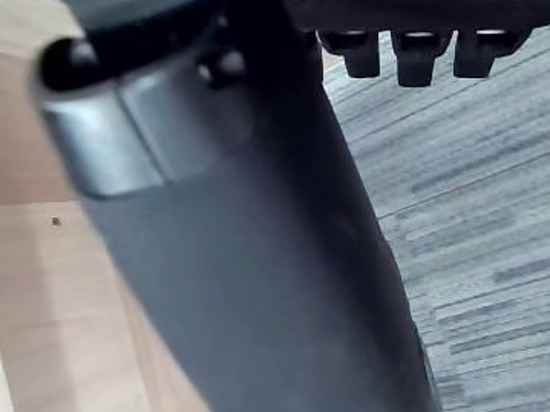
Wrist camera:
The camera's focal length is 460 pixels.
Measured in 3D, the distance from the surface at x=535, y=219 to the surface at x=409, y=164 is 6.9 in.
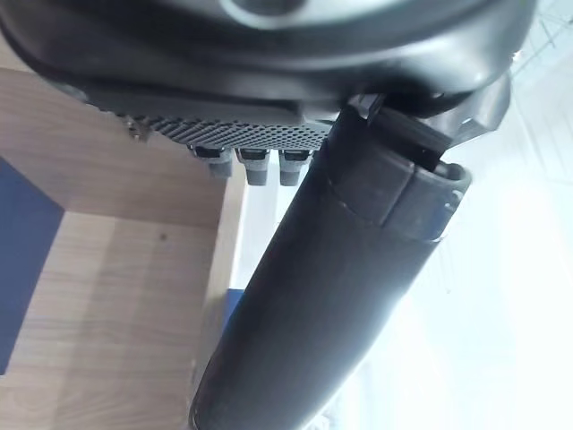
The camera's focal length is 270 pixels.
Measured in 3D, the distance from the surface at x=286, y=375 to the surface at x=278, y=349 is 0.3 in.
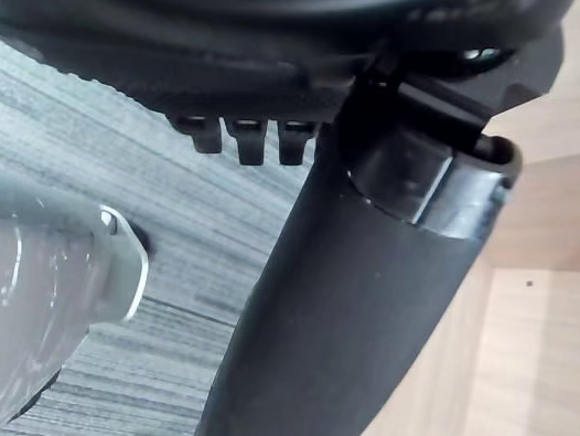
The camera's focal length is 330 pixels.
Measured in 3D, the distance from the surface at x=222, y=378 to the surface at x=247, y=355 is 0.5 in.
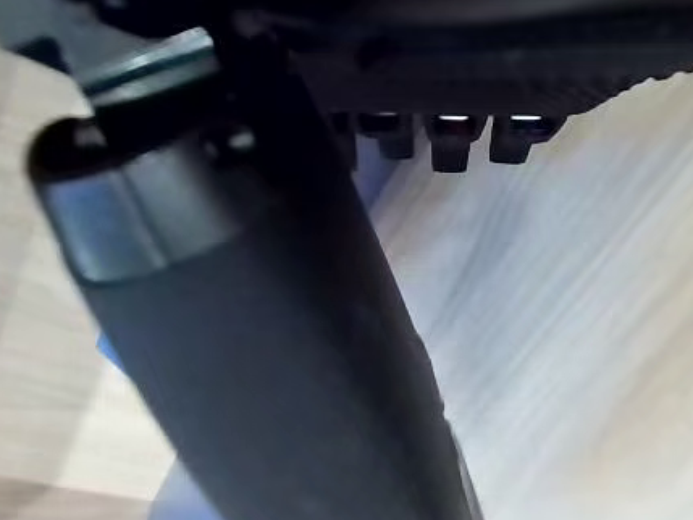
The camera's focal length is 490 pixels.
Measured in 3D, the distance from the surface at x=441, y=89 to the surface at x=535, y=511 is 5.7 in.
